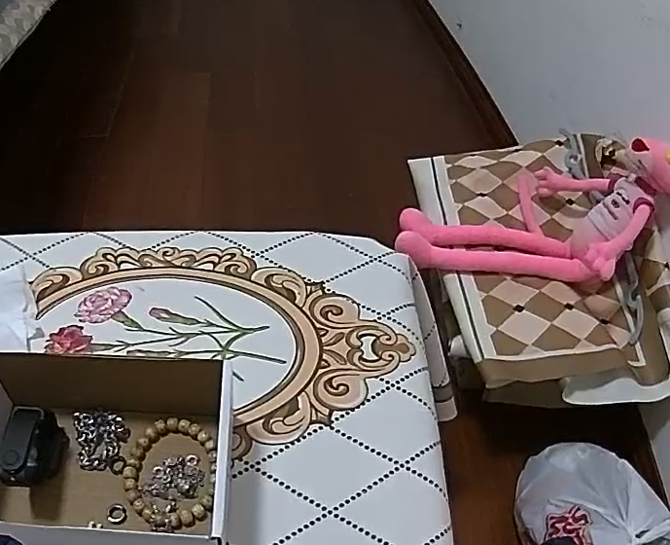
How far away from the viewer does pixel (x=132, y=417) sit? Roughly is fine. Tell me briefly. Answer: I'd say 0.40 m.
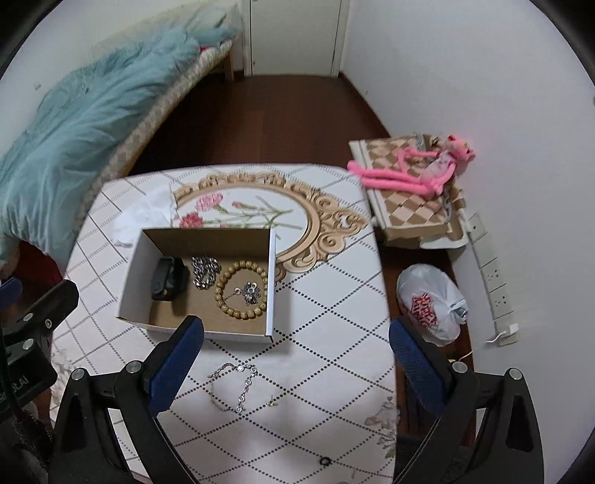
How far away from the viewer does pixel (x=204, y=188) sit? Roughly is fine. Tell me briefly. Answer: I'd say 0.37 m.
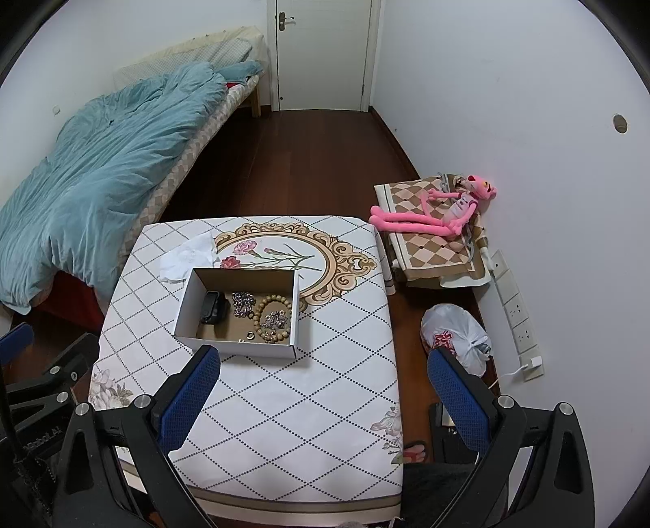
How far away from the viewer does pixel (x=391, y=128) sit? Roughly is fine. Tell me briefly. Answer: I'd say 1.60 m.
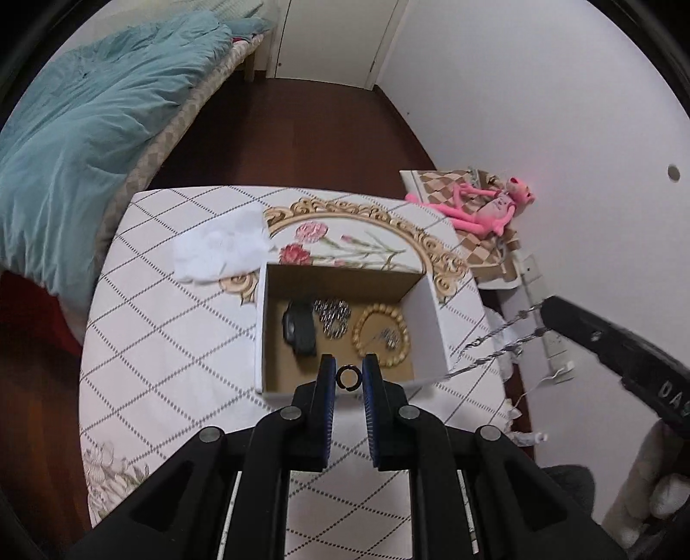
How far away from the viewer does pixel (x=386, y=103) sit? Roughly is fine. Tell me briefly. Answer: I'd say 1.64 m.
